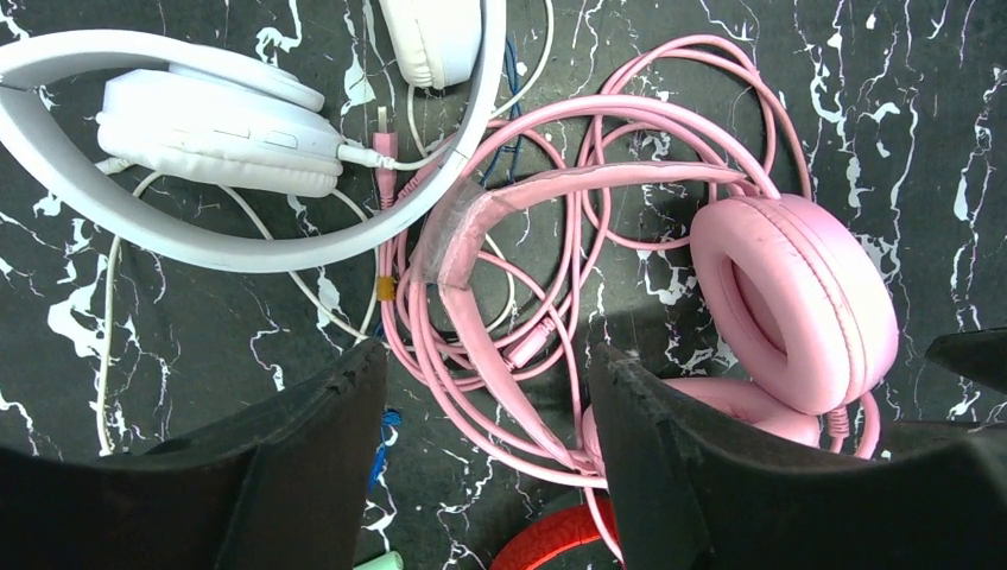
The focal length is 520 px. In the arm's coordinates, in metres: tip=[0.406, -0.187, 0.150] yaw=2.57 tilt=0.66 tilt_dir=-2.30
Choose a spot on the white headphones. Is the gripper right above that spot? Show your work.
White headphones: at (215, 121)
Spot straight below the gripper: (466, 290)
Offset right in the image ~ -0.089 m
Offset up in the image ~ 0.068 m
Image right, in the arm's axes = (cos(yaw), sin(yaw)) = (cos(2.57), sin(2.57)) = (-0.841, 0.541)
Image up, in the arm's axes = (-sin(yaw), cos(yaw)) = (-0.541, -0.841)
Move = offset right * image right + offset up * image up = -0.089 * (-0.841, 0.541) + 0.068 * (-0.541, -0.841) = (0.038, -0.105) m
New position = tip + move = (0.406, -0.187) + (0.038, -0.105) = (0.444, -0.292) m
Distance to move = sqrt(0.038**2 + (-0.105)**2) = 0.112 m
Lined up (within 0.02 m)? 0.112 >= 0.02, so no
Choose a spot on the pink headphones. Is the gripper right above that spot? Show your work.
Pink headphones: at (795, 293)
Spot straight below the gripper: (466, 290)
Offset right in the image ~ 0.124 m
Offset up in the image ~ 0.006 m
Image right, in the arm's axes = (cos(yaw), sin(yaw)) = (cos(2.57), sin(2.57)) = (-0.841, 0.541)
Image up, in the arm's axes = (-sin(yaw), cos(yaw)) = (-0.541, -0.841)
Move = offset right * image right + offset up * image up = 0.124 * (-0.841, 0.541) + 0.006 * (-0.541, -0.841) = (-0.108, 0.062) m
New position = tip + move = (0.406, -0.187) + (-0.108, 0.062) = (0.298, -0.125) m
Distance to move = sqrt((-0.108)**2 + 0.062**2) = 0.125 m
Lined up (within 0.02 m)? 0.125 >= 0.02, so no
